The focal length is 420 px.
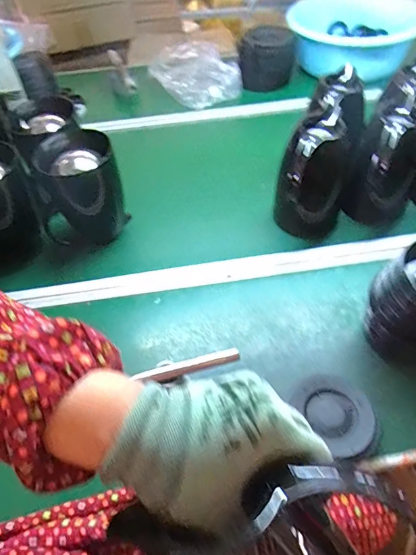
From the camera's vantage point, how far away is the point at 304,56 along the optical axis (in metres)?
1.161

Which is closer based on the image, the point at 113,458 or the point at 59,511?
the point at 113,458

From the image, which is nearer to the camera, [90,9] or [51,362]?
[51,362]

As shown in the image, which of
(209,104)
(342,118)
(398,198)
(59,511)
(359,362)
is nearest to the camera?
(59,511)

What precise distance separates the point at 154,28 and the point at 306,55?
953mm

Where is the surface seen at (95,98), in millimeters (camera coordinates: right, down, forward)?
(-323, -513, 1194)

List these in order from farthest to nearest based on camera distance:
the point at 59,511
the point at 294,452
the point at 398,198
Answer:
the point at 398,198
the point at 59,511
the point at 294,452

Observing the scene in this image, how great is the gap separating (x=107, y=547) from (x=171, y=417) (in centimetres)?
24.5

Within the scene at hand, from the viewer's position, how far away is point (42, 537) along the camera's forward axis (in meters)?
0.394

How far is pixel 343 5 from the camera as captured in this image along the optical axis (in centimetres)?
128.5

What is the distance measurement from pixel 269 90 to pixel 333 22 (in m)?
0.340

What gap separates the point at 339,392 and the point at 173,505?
1.337 ft

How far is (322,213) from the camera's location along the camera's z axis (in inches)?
30.86

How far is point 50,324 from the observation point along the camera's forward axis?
260mm

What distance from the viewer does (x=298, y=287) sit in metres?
0.711

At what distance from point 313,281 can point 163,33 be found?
1.625m

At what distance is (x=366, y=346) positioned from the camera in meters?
0.643

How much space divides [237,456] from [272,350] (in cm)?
43.3

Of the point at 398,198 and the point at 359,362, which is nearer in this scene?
the point at 359,362

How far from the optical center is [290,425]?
0.739 feet

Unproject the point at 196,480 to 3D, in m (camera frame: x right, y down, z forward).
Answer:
(-0.006, 0.107, 0.219)

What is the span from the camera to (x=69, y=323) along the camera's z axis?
10.77 inches

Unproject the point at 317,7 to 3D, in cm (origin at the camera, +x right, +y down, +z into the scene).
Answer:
(32.9, -81.0, 124.7)
